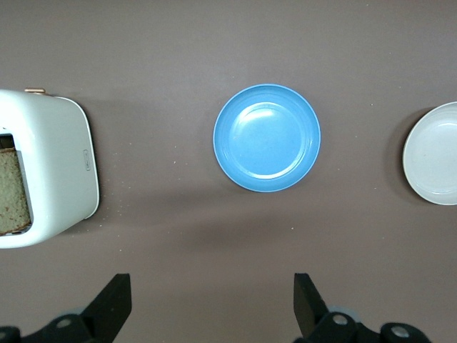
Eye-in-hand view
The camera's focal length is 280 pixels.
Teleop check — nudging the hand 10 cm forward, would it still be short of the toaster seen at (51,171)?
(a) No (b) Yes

b

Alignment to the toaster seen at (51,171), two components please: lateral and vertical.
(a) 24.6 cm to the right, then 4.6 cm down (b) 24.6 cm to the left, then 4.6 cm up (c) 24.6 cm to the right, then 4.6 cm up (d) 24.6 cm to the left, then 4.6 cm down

b

